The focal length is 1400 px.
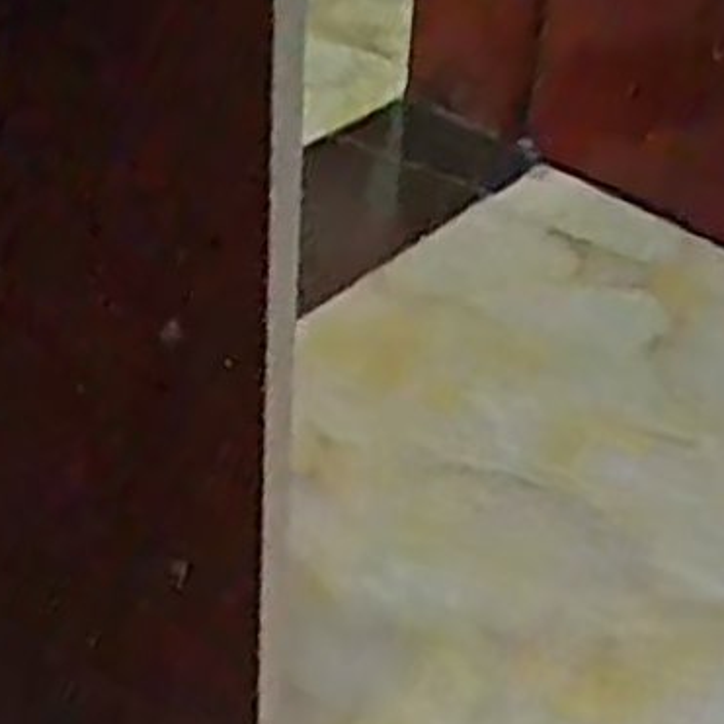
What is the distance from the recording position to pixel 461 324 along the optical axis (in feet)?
5.528

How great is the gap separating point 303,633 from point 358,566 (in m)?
0.079

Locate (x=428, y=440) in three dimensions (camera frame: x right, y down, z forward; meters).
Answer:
(0.068, 0.080, 1.446)

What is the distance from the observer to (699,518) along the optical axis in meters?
1.459

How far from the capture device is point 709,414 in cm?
169.4

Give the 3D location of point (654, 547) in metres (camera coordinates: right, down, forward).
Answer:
(0.303, 0.193, 1.474)

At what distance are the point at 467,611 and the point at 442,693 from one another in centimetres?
7.8

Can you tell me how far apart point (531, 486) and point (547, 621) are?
0.672 ft

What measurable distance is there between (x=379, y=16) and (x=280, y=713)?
157.1 centimetres

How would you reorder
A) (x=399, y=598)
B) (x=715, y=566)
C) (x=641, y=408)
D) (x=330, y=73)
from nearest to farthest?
(x=399, y=598), (x=715, y=566), (x=641, y=408), (x=330, y=73)

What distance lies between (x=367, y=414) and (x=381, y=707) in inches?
11.85

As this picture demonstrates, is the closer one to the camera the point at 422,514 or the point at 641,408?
the point at 422,514

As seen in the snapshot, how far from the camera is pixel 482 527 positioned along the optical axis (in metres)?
1.373

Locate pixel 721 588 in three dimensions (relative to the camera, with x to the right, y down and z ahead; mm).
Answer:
(373, 236, 1480)

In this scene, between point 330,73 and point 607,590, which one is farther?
point 330,73

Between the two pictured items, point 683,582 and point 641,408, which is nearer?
point 683,582

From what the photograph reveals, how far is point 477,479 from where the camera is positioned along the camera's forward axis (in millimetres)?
1443

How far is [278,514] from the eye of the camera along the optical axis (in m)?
1.274

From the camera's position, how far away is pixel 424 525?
4.434 ft

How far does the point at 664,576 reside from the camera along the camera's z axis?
148.4 cm

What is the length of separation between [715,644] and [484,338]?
51.5cm

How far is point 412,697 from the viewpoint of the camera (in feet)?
4.185

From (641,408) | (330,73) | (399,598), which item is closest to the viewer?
(399,598)
